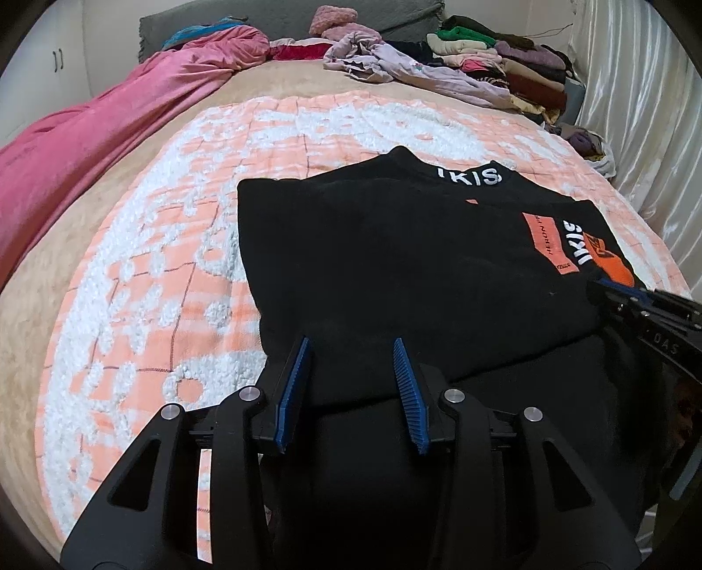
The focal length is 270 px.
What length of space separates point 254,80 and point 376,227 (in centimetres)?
85.8

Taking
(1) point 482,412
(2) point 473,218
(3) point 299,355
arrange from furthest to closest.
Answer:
(2) point 473,218 > (3) point 299,355 > (1) point 482,412

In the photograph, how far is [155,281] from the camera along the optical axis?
0.16 m

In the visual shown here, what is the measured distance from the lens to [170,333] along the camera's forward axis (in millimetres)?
134

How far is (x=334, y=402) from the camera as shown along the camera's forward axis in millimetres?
114

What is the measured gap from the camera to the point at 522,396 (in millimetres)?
116

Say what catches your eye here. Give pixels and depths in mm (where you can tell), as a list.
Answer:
- pink quilt [88,145]
- pale curtain [635,109]
- black sweater [417,262]: 152 mm
- loose lilac garment [417,70]: 640 mm
- orange-and-white blanket [153,262]: 168 mm

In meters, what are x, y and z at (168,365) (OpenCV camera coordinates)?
(-0.103, 0.049, 0.122)

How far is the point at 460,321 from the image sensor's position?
0.14 metres

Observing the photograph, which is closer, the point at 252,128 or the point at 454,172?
the point at 454,172

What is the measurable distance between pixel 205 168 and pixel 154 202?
7.5cm

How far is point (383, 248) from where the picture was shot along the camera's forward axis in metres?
0.15

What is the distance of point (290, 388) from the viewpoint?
0.08 m

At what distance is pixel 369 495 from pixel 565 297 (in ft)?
0.59

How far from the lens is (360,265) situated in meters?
0.15

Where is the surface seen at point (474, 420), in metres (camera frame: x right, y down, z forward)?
(0.035, 0.040, 0.064)

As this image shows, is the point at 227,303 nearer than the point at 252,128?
Yes
